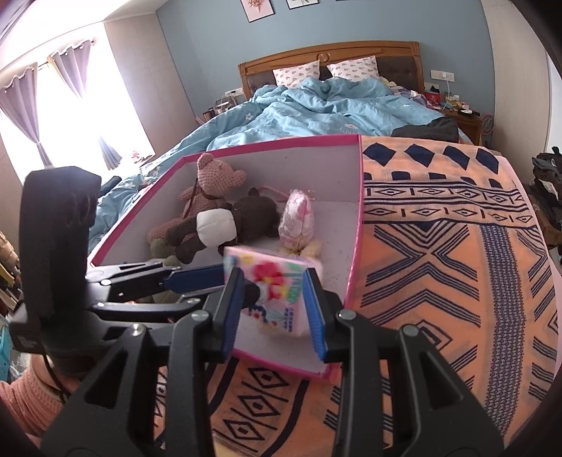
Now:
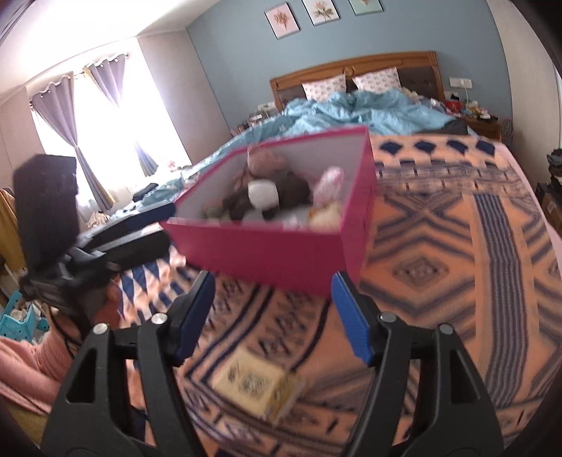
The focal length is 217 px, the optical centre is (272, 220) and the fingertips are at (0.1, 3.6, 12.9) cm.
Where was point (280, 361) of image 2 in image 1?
[251, 447]
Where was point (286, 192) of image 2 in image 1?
[246, 219]
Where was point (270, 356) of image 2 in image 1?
[240, 441]
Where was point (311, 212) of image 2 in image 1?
[279, 250]
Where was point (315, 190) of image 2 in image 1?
[281, 221]
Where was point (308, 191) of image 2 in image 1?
[275, 216]
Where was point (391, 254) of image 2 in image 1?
[385, 317]
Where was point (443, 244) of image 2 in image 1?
[447, 302]
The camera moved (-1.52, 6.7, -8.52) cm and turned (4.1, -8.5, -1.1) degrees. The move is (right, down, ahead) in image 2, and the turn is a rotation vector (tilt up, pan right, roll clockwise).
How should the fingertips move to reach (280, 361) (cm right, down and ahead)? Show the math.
Match in image 1: (251, 447)
Lens distortion: too large to triangulate
Estimated depth ≈ 18.5 cm
Right of the camera ≈ 0.8 cm
Down from the camera ≈ 14.2 cm
From the fingertips = (right, down, depth) - fingertips = (0.8, 14.2, 18.5) - (0.1, 3.6, 12.9) = (0.7, 10.6, 5.6) cm
Between the fingers? no
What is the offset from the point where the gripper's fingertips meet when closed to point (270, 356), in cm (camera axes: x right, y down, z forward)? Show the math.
Match in image 1: (240, 441)
Lens distortion: too large to triangulate
Estimated depth ≈ 19.2 cm
Right of the camera ≈ -0.1 cm
Down from the camera ≈ 14.1 cm
From the fingertips = (right, down, depth) - fingertips = (-0.1, 14.1, 19.2) - (0.1, 3.6, 12.9) = (-0.2, 10.5, 6.3) cm
Between the fingers? no
